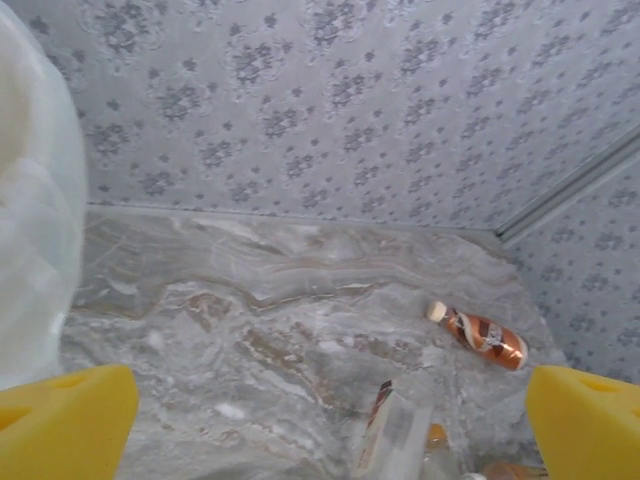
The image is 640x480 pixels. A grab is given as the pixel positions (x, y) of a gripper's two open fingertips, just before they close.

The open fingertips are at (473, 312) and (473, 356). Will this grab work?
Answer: Yes

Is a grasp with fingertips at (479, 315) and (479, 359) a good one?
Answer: Yes

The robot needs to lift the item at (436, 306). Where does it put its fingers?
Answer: [[471, 355], [476, 313]]

